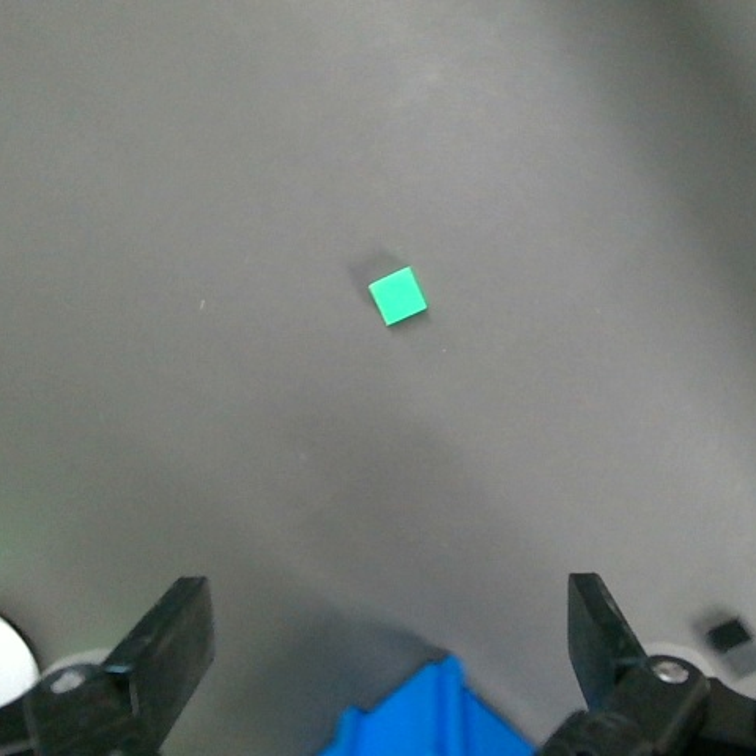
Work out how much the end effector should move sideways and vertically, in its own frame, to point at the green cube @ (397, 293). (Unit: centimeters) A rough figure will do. Shift 2 cm left and 11 cm up.
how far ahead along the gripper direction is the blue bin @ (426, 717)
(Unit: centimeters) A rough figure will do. 35 cm in the pointing direction.
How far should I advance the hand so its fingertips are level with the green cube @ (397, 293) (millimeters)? 339 mm.
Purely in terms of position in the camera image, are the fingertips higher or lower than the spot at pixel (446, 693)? In the camera image, the fingertips appear higher than the spot at pixel (446, 693).
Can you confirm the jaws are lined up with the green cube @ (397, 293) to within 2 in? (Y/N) N
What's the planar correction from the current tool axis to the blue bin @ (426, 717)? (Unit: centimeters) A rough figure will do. It's 1 cm right and 26 cm down in the gripper's frame.
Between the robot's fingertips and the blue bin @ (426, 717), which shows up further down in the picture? In the picture, the blue bin @ (426, 717) appears further down.
